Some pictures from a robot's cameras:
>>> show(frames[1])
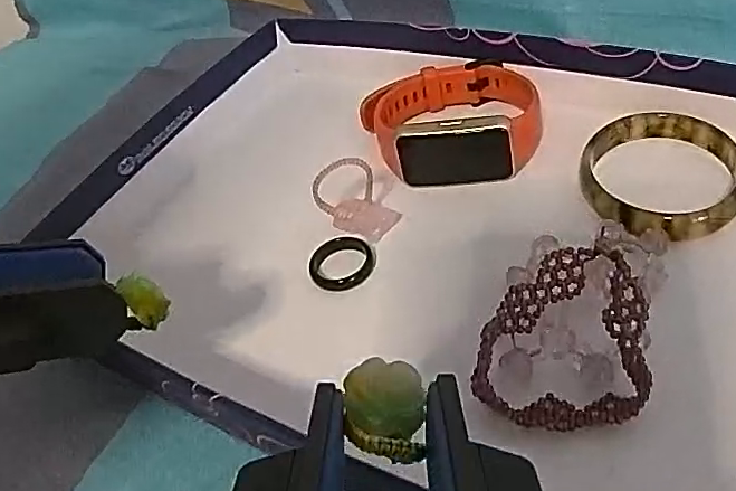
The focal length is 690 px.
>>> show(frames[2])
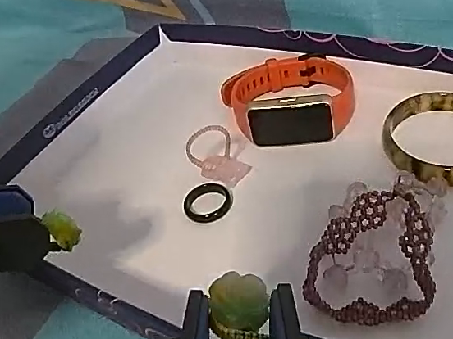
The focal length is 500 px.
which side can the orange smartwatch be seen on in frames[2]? Right.
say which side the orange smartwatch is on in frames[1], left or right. Right.
